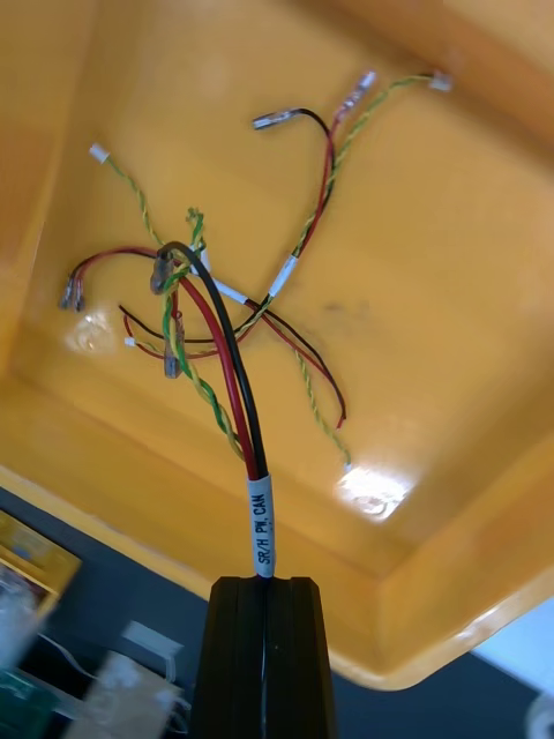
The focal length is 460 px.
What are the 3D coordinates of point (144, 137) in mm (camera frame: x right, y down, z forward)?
(-59, -111, 217)

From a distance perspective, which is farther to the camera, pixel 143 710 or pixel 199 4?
pixel 143 710

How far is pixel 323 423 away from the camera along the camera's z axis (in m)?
0.27

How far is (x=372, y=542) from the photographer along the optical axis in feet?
1.01

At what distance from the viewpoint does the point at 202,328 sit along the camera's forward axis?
258 millimetres

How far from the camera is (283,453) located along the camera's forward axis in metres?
0.29

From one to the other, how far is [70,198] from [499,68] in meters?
0.20

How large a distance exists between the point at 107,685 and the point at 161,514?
82.71 inches

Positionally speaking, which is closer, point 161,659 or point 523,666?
point 523,666

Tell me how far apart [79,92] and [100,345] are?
134 millimetres

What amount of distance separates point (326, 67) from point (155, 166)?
0.09m

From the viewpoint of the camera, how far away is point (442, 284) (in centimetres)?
22.0

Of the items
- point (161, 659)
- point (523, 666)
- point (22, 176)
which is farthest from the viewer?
point (161, 659)

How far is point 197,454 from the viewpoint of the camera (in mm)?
302

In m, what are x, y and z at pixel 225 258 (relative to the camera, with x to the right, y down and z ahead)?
(-0.021, -0.057, 0.235)

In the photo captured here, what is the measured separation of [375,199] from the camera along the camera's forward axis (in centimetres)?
20.8

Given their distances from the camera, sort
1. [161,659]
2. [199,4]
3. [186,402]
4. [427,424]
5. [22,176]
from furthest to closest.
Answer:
[161,659], [186,402], [427,424], [22,176], [199,4]

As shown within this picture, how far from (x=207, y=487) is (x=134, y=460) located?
52 mm

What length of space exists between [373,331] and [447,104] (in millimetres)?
106

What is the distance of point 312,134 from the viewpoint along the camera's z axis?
201mm

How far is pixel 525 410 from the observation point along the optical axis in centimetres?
24.2

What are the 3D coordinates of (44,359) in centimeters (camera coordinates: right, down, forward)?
(-14.4, -0.6, 29.3)

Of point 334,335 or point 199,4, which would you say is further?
point 334,335
